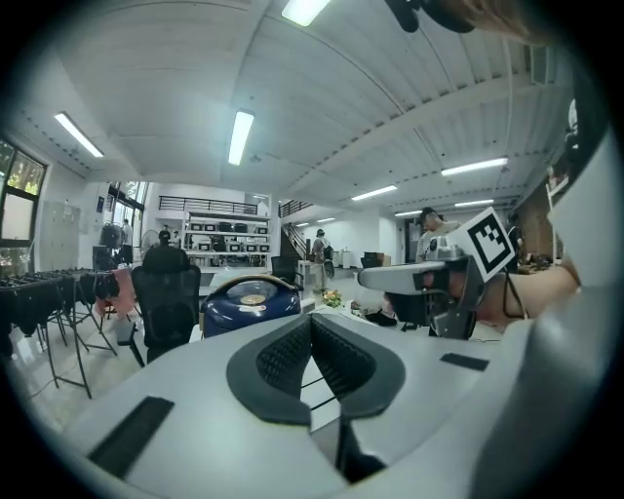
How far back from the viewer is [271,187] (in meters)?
3.809

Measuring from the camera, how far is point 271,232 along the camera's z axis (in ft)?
11.940

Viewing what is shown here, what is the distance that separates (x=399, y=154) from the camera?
2.190m

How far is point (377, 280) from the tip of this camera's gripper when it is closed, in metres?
0.091

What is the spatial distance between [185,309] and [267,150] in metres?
2.629

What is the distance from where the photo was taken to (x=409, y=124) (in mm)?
1344

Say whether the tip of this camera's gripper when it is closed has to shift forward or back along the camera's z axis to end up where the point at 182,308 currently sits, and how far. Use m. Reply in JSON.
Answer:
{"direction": "forward", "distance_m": 0.730}

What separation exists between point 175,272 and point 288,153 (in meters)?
2.540

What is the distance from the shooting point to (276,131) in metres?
1.845

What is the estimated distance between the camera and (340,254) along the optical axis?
601.4 cm

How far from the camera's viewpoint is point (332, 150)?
7.661 feet

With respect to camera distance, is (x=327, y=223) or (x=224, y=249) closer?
(x=224, y=249)

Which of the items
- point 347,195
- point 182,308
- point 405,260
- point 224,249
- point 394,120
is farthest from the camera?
point 405,260

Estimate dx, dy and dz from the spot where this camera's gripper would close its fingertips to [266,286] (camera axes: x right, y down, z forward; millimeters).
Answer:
(-133, 64, 294)

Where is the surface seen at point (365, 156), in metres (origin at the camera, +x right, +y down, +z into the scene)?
(1.022, -1.655, 2.407)

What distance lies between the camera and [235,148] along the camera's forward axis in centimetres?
169.4

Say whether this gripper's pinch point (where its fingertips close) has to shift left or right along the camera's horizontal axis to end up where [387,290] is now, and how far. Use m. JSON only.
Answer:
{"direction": "right", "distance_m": 0.083}

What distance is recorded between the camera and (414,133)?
5.235 ft

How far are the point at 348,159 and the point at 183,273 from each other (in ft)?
8.976

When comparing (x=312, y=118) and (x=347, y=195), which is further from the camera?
(x=347, y=195)

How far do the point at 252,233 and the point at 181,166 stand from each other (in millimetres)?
2195

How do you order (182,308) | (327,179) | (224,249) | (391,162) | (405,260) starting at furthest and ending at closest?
(405,260), (327,179), (224,249), (391,162), (182,308)

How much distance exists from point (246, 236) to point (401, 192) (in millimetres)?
4431

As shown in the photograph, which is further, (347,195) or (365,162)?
(347,195)

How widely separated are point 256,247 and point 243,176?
69.39 inches

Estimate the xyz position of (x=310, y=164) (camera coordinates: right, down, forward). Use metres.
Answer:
(0.007, -1.680, 2.827)

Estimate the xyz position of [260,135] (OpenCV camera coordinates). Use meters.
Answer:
(-0.765, -1.698, 1.915)
